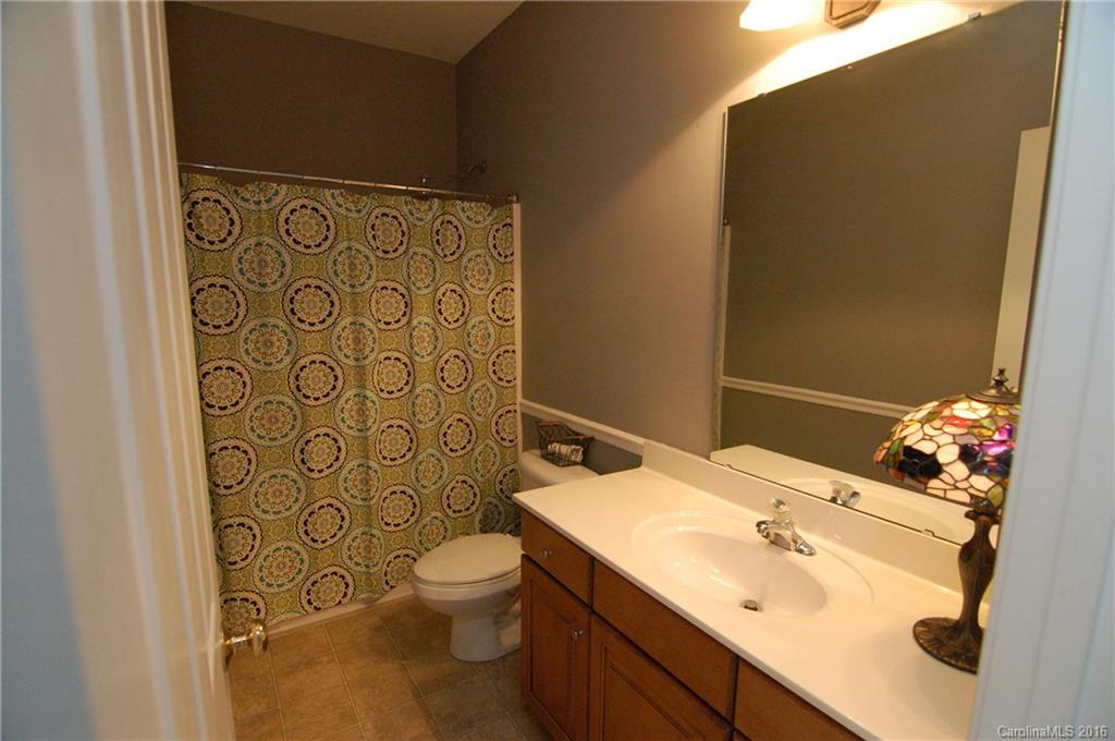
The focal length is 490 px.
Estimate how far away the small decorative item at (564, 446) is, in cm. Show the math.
Opposite edges: (537, 440), (592, 440)
Actual size ≈ 24.8 cm
Apparent size = 592 - 537 = 55 px
Depth = focal length * actual size / apparent size = 490 * 24.8 / 55 = 220.9 cm
